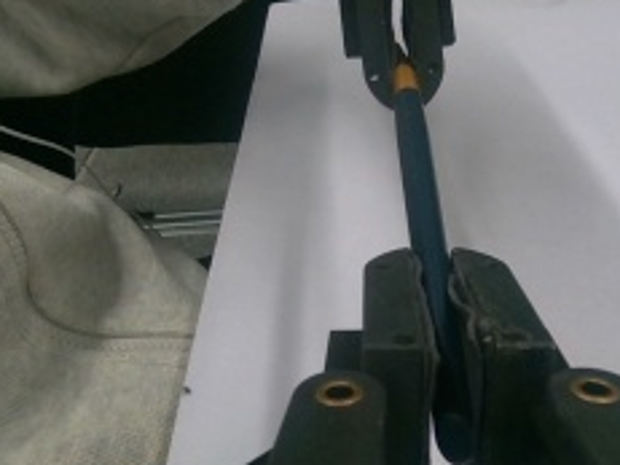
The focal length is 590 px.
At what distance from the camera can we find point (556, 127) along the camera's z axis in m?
0.300

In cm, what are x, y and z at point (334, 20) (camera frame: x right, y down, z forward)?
(2.0, -16.3, 45.8)

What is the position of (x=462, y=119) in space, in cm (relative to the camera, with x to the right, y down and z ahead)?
(8.5, -6.2, 31.6)

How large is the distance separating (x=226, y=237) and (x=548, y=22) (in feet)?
1.012

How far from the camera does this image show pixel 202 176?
5.240 feet

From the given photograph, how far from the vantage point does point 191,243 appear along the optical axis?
4.520 ft

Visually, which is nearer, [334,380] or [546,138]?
[334,380]

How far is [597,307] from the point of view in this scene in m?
0.197

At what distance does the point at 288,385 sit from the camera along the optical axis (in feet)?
0.619

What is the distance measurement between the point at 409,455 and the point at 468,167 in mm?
222

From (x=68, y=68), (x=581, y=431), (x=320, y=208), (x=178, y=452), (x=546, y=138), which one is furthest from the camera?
(x=68, y=68)

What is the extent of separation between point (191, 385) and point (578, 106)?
25.5cm

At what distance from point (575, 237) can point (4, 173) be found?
0.746 ft

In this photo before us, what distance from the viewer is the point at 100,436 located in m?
0.202

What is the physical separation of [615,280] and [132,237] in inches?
9.28

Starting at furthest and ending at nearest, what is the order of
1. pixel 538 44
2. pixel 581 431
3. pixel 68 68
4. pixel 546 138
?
pixel 538 44 > pixel 68 68 > pixel 546 138 > pixel 581 431

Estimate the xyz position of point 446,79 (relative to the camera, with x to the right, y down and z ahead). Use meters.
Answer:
(0.086, -0.095, 0.359)

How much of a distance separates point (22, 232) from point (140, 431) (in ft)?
0.282

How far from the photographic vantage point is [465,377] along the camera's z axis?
3.19 inches

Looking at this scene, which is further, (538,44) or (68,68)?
(538,44)

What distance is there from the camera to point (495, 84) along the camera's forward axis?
347 millimetres

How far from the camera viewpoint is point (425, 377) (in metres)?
0.074

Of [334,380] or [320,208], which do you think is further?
[320,208]
